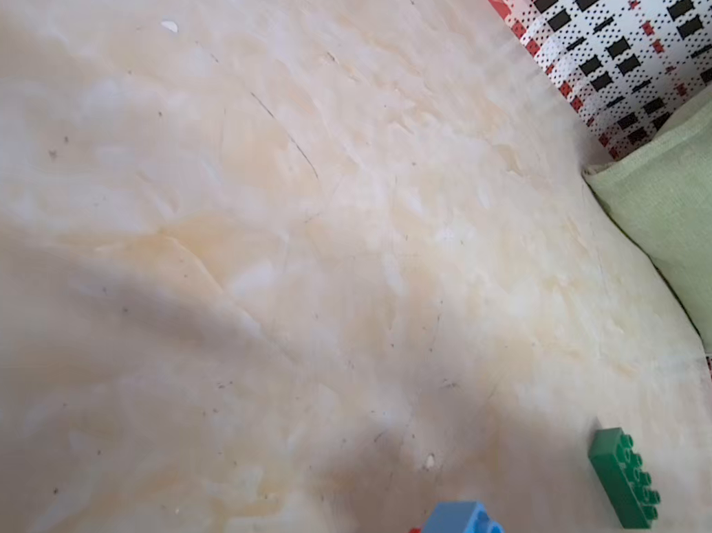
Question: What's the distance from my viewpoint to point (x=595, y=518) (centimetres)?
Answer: 31.3

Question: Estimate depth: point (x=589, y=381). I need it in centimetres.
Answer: 37.8

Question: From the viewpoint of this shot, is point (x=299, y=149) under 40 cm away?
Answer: yep

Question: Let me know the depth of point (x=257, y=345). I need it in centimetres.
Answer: 18.3

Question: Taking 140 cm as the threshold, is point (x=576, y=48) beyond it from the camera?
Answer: nope

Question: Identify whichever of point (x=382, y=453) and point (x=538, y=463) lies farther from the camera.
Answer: point (x=538, y=463)

